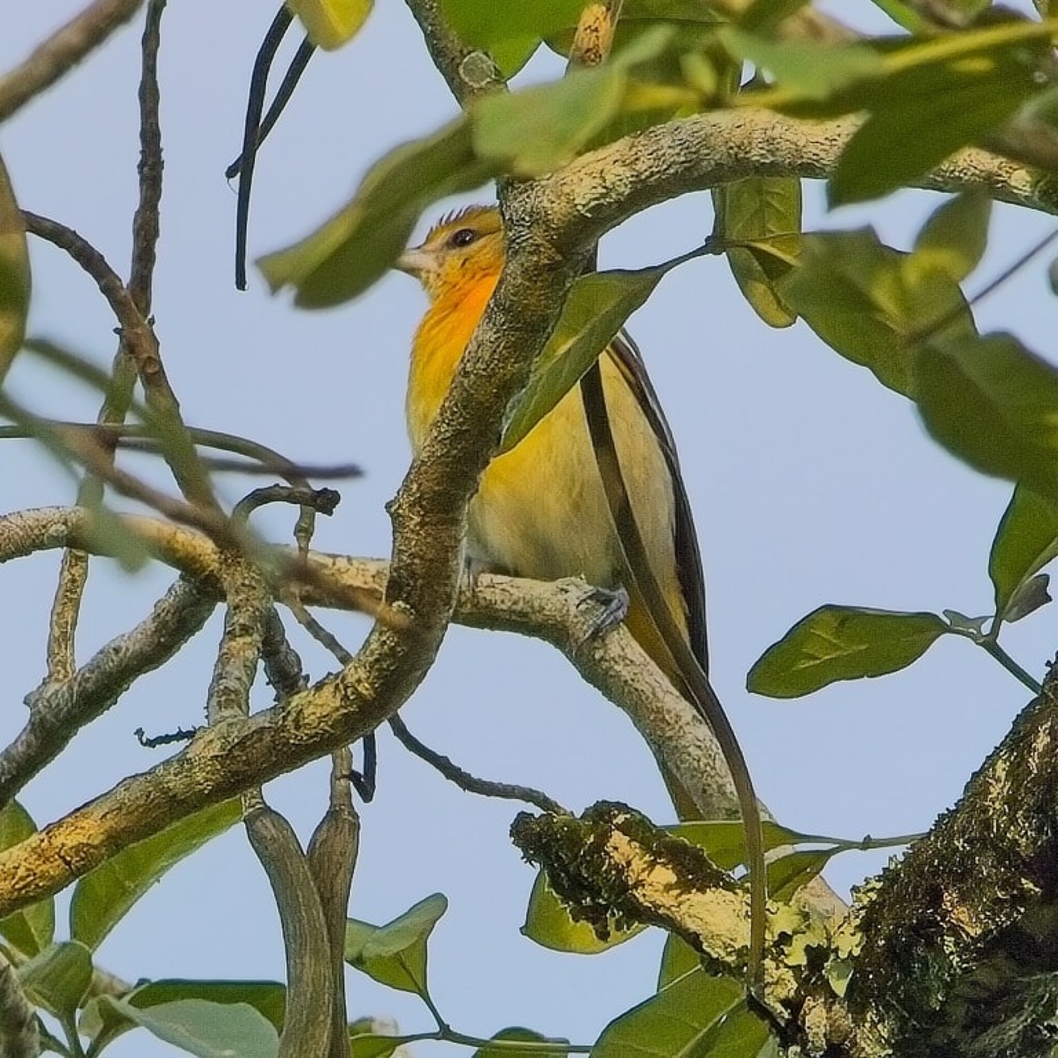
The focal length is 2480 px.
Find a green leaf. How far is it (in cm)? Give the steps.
Position in the image: (376, 219)
Edges: (274, 291), (470, 139)
Span in pixels = sqrt((470 - 274)^2 + (291 - 139)^2) = 248 px
Physical span: about 6.2 cm
Depth = focal length * physical span / span in pixels = 2480 * 6.2 / 248 = 62.0 cm
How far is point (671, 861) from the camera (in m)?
0.871
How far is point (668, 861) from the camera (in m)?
0.872
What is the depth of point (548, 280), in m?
0.752
